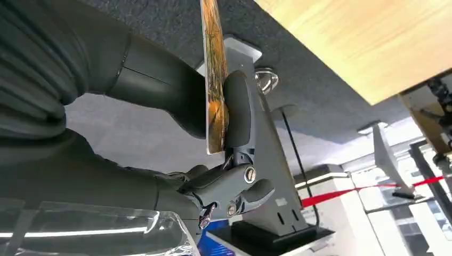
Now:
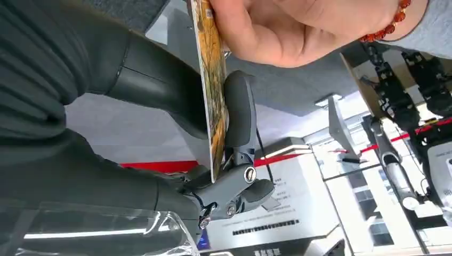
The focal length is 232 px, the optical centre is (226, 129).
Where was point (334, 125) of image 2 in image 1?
[380, 155]
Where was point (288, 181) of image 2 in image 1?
[325, 211]
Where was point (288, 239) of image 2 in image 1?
out of view
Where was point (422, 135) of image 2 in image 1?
out of view
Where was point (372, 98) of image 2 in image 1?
[435, 132]
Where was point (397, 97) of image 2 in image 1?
out of view
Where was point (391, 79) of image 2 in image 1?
out of view
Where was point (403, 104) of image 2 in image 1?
out of view
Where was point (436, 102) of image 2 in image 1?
out of view
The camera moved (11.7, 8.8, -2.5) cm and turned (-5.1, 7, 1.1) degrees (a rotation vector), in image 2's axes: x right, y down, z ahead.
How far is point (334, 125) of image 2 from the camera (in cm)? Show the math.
In image 1: (380, 155)
Lens distortion: small
With the camera's turn undone = (380, 155) rotated by (5.1, -7, -1.1) degrees = (342, 131)
Parallax in x = 342 − 334 = 8 px, too small to triangulate
Depth by eye ≈ 334.6 cm
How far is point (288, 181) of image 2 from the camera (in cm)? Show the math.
In image 1: (325, 211)
Lens distortion: small
With the camera's turn undone = (325, 211) rotated by (5.1, -7, -1.1) degrees = (292, 184)
Parallax in x = 292 − 288 = 4 px, too small to triangulate
Depth by eye ≈ 553.0 cm
